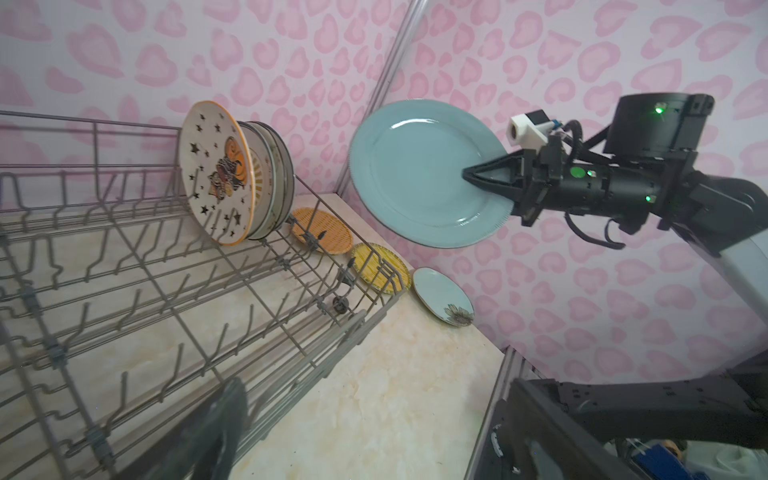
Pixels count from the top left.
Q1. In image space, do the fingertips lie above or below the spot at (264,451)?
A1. above

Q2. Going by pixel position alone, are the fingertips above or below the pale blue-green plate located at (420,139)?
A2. below

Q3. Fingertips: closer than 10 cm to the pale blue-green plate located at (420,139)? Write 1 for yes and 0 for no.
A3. 0

